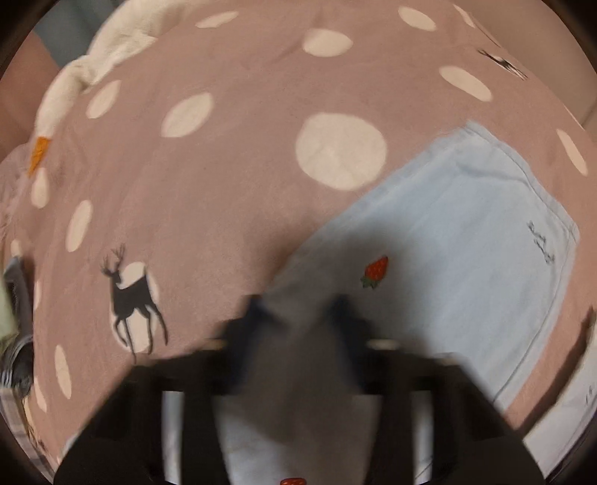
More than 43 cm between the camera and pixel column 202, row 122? no
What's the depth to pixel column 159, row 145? 18.8 cm
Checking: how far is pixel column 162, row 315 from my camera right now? 12.8 cm
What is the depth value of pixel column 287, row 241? 12.8 cm
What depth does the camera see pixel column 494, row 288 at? 9.2 cm
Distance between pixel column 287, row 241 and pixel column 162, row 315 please 9.8 cm
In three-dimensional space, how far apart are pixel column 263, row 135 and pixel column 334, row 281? 12.1 cm
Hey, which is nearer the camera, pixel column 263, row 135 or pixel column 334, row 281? pixel column 334, row 281
